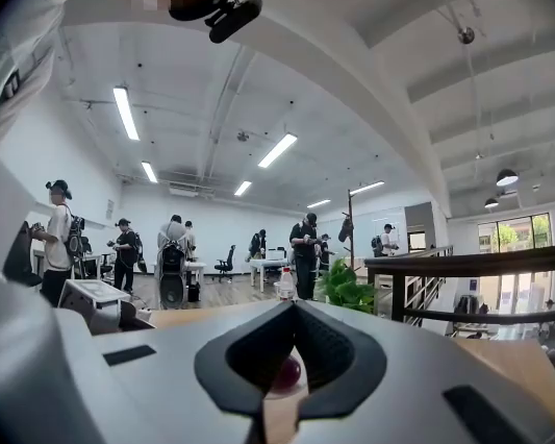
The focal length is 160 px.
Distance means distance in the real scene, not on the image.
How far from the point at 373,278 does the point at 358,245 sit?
5075 mm

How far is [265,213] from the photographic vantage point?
6.344m

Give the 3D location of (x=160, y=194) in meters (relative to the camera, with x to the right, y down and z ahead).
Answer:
(-4.095, -0.964, 4.916)

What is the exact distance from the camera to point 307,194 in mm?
6781

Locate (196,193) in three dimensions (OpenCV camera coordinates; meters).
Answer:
(-2.740, -0.960, 5.046)

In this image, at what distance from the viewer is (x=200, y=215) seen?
538.2 cm

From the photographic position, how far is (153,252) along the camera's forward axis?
14.840 feet

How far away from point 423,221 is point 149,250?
28.242 feet

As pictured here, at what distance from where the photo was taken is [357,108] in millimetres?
928

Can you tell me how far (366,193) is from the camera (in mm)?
5126

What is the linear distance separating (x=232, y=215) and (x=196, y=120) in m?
3.623

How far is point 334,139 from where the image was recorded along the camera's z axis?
3228 mm

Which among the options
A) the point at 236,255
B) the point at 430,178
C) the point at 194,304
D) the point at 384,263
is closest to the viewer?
the point at 384,263

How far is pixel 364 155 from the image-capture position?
3680 mm

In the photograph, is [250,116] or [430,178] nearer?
[430,178]

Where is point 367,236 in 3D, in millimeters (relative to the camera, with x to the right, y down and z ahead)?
(3049, 480, 4862)

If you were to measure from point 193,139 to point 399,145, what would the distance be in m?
3.859

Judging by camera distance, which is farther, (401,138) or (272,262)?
(272,262)

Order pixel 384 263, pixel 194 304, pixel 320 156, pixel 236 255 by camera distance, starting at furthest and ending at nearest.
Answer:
pixel 236 255 > pixel 320 156 > pixel 194 304 > pixel 384 263

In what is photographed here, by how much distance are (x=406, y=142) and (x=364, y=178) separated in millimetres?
4125

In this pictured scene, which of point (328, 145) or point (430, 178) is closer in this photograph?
point (430, 178)

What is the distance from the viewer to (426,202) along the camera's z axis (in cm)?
337.6

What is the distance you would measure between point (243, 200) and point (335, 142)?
3819 mm
